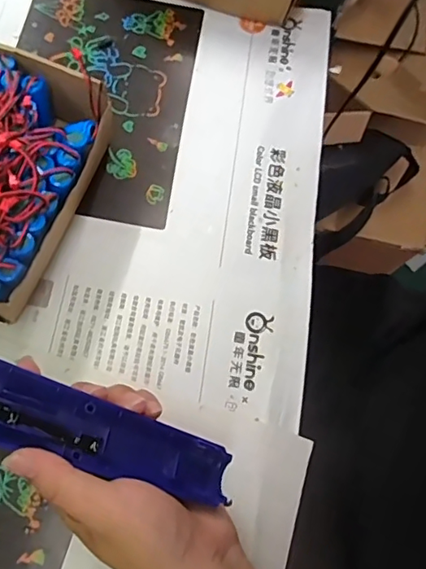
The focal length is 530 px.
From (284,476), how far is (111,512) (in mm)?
129

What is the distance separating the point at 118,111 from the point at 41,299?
16.2 cm

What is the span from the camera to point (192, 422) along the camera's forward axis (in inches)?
13.49

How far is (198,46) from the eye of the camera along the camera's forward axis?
1.439ft

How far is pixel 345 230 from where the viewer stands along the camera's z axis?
2.809 ft

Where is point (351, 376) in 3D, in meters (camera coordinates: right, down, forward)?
(0.118, 0.078, 0.471)

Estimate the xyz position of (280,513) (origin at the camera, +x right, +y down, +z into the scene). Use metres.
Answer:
(0.040, 0.137, 0.331)

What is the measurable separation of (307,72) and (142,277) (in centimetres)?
22.2

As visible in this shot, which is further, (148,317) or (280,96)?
(280,96)

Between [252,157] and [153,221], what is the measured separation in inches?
3.67

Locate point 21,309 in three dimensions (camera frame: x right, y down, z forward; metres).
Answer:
(-0.129, 0.017, 0.348)

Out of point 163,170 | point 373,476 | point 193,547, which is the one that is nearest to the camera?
point 193,547

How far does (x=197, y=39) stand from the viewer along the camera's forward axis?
443 mm

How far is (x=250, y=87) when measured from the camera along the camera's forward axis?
432 mm

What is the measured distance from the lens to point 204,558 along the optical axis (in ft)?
0.862

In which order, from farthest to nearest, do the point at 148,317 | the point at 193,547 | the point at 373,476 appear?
the point at 373,476, the point at 148,317, the point at 193,547

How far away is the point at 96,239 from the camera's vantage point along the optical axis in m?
0.375

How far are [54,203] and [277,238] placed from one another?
0.160m

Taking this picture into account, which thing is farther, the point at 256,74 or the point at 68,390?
the point at 256,74

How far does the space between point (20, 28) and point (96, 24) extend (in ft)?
0.205

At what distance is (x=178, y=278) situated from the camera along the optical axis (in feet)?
1.221

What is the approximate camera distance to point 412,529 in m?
0.415

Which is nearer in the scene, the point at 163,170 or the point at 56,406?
the point at 56,406
